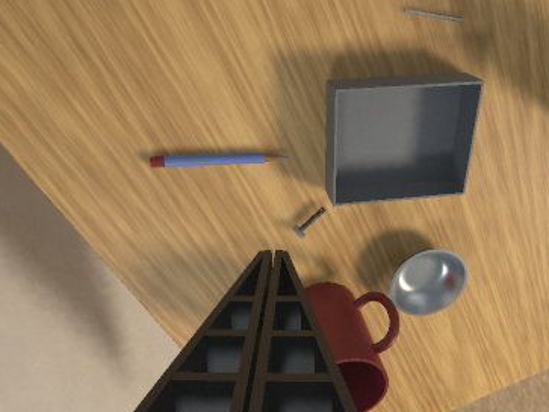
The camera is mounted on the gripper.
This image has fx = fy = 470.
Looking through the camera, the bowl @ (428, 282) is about 51.4cm away.
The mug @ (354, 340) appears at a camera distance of 42.4cm.
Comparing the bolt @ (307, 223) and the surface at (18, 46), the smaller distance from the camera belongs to the surface at (18, 46).
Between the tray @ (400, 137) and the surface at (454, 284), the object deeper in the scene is the surface at (454, 284).
